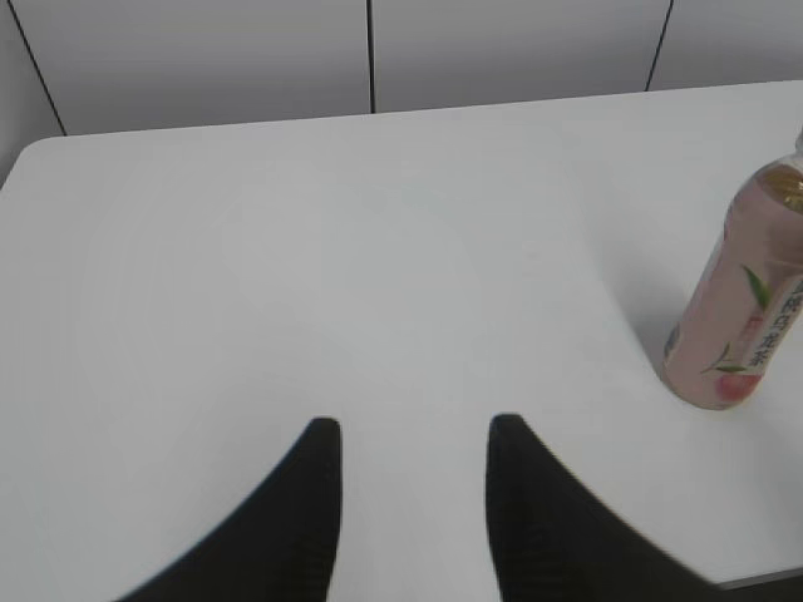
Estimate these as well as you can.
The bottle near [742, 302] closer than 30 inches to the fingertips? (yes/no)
Yes.

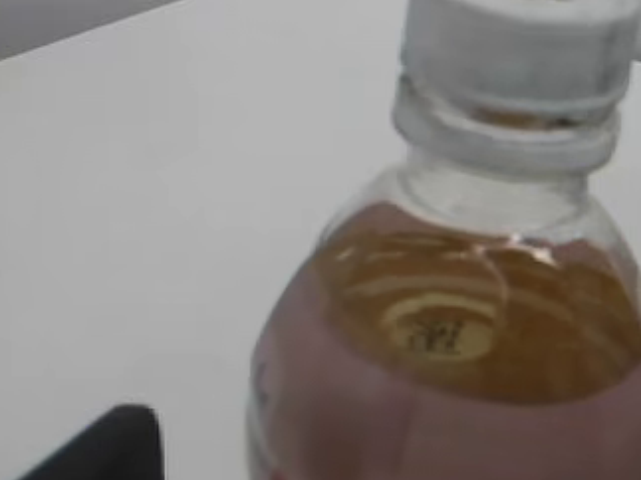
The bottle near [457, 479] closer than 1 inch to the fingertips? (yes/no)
Yes.

